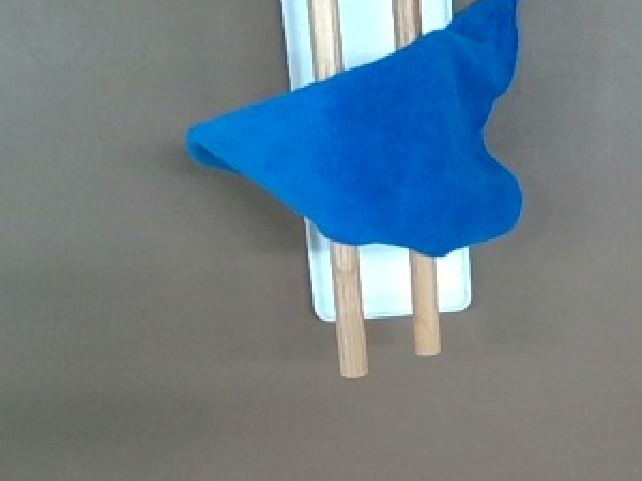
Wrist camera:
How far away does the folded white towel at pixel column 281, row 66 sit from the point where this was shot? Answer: Folded white towel not visible.
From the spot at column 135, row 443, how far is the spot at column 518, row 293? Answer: Approximately 0.286 metres.
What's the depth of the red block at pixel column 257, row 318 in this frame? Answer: Red block not visible.
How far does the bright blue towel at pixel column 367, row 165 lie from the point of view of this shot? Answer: Approximately 0.413 metres.
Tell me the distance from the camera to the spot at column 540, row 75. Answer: Approximately 0.532 metres.
